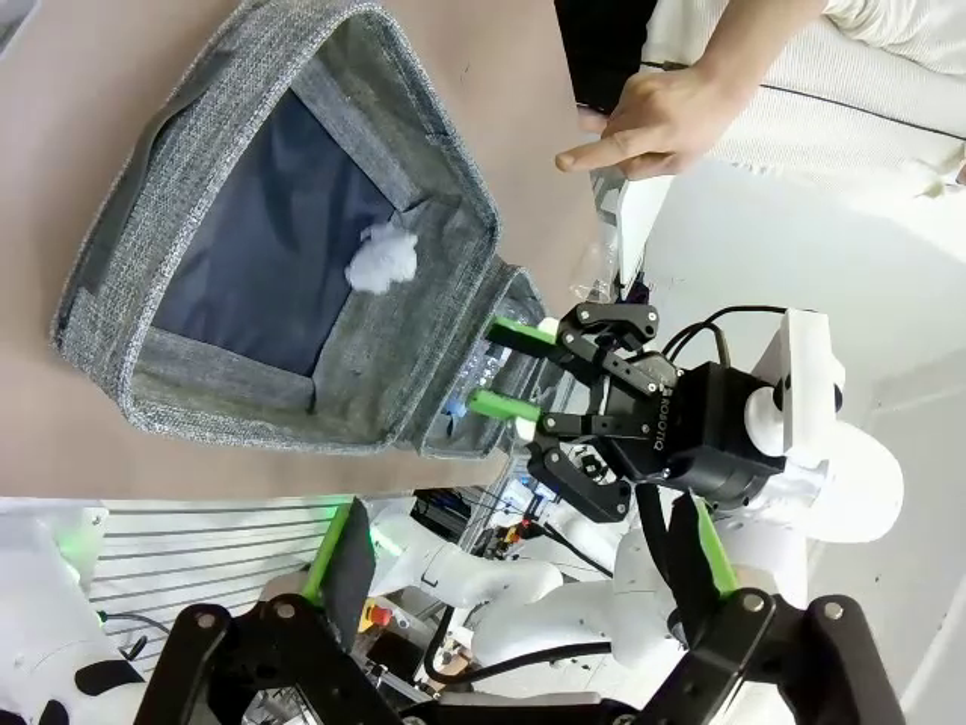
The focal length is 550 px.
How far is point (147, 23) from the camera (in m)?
0.186
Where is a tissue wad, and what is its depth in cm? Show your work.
Location: (381, 257)
Edges: (370, 292), (400, 229)
Apparent span = √((400 - 370)² + (292 - 229)²) = 70 px
Real span ≈ 6.0 cm
Depth = focal length · real span / apparent span = 550 · 6.0 / 70 = 47.1 cm
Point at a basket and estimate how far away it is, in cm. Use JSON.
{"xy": [163, 227], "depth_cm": 19.3}
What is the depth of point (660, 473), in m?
0.306
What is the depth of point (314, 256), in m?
0.384
